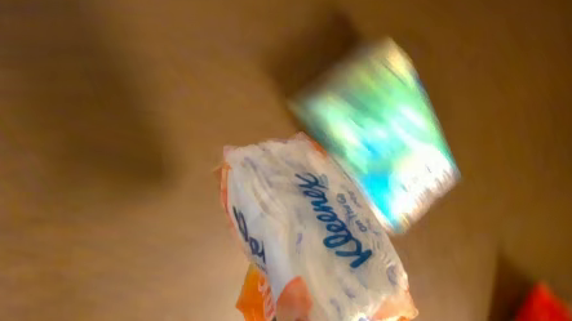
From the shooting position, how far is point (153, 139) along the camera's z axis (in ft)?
0.580

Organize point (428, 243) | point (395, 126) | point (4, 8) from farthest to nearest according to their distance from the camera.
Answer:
point (428, 243) > point (395, 126) > point (4, 8)

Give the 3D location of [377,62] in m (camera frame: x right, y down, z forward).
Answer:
(0.040, -0.043, 0.183)

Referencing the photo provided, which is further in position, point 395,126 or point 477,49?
point 477,49

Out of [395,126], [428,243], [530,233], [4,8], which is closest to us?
[4,8]

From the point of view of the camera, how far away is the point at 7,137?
157 mm

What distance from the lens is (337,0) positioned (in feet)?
0.675

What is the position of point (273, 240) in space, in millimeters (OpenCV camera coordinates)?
(-2, 16, 86)

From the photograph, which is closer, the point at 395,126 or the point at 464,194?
the point at 395,126

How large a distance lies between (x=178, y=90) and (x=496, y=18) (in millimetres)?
198

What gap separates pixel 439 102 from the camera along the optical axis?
23.8 cm

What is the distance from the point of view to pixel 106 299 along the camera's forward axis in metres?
0.173

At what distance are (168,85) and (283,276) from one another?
0.394 feet

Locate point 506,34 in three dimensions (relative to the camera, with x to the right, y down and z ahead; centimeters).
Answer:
(14.1, -8.1, 25.7)

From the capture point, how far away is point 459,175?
249 millimetres

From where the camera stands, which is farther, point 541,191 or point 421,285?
point 541,191

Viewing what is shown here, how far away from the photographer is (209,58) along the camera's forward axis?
184mm

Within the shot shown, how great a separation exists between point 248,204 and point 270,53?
0.116 m

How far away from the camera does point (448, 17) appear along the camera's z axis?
0.236 meters

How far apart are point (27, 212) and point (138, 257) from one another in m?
0.043

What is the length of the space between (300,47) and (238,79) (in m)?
0.034

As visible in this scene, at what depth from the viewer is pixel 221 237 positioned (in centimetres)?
19.1

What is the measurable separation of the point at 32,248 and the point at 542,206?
1.006 ft
